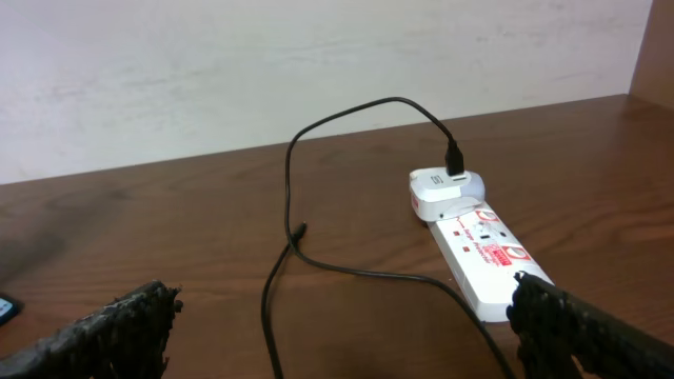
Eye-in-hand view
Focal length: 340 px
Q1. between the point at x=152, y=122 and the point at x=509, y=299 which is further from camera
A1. The point at x=152, y=122 is deeper.

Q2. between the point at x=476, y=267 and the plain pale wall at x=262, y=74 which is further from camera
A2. The plain pale wall at x=262, y=74 is deeper.

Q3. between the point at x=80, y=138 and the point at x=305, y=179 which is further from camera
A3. The point at x=80, y=138 is deeper.

